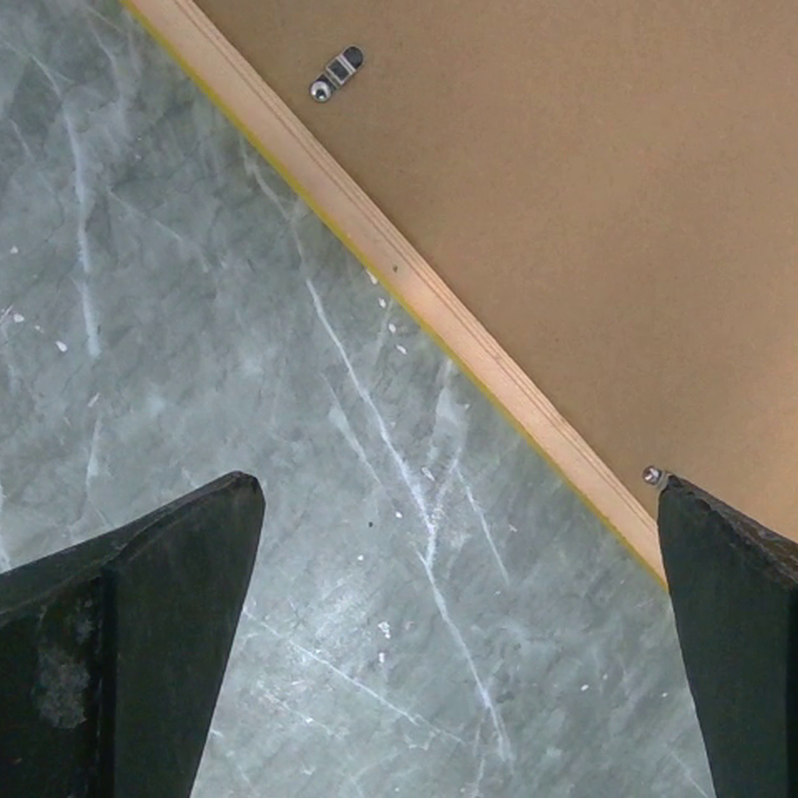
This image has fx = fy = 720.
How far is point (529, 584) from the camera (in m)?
0.316
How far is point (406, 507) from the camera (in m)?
0.294
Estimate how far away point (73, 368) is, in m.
0.249
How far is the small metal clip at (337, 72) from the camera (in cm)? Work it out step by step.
Physical size ≈ 2.4 cm
Edge pixels: (312, 98), (360, 49)
Apparent size = √((360 - 312)² + (98 - 49)²) = 69 px
Depth = focal length × physical size / apparent size = 720 × 2.4 / 69 = 25.0 cm
